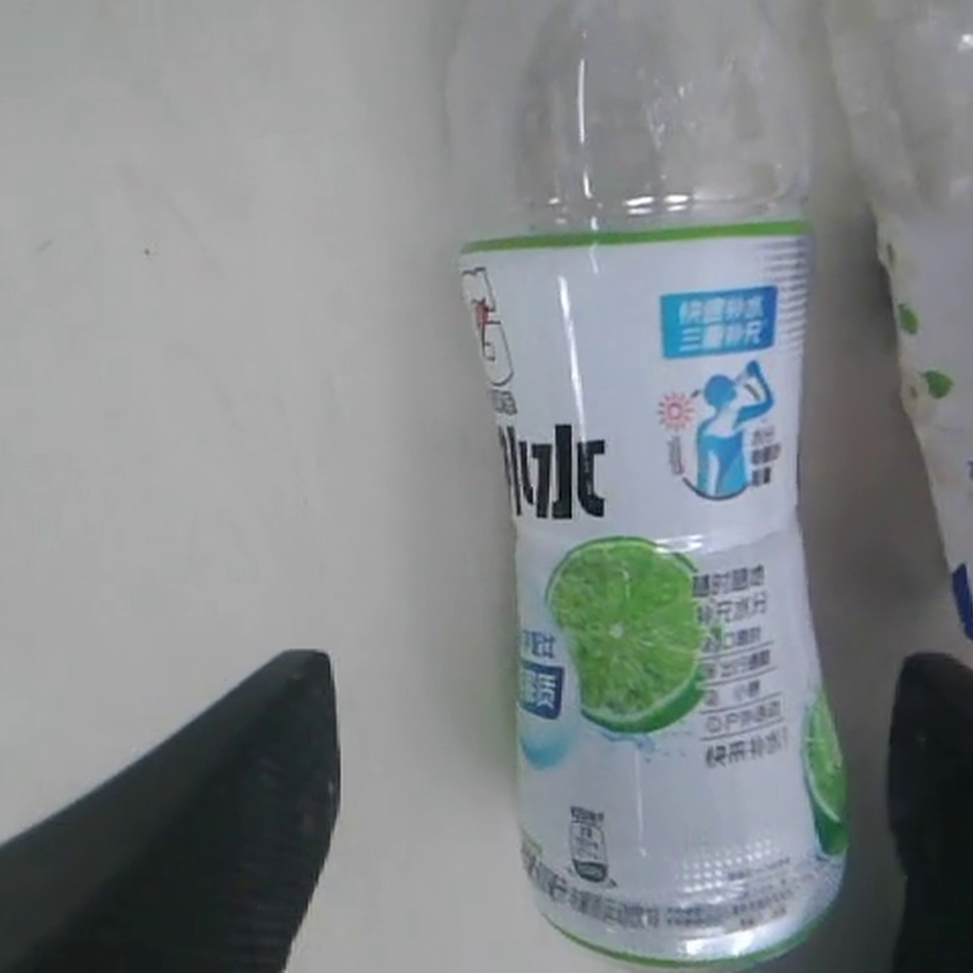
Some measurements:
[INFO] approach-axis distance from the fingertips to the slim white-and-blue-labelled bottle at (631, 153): 8 centimeters
